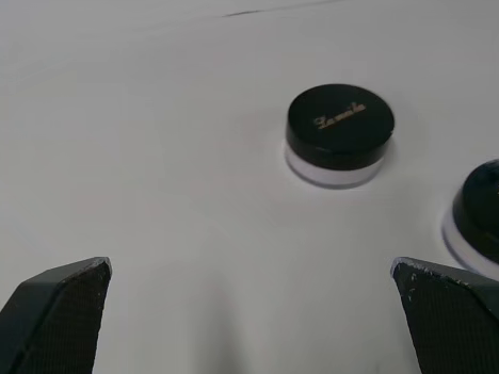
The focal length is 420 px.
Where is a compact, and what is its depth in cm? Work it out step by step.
Location: (339, 125)
Endpoints: (286, 129), (386, 141)
Apparent size = √((386 - 286)² + (141 - 129)²) = 101 px
Real size ≈ 4.7 cm
Depth = focal length × real size / apparent size = 420 × 4.7 / 101 = 19.5 cm
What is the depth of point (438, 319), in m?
0.08
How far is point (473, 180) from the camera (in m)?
0.18
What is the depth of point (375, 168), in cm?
20.2
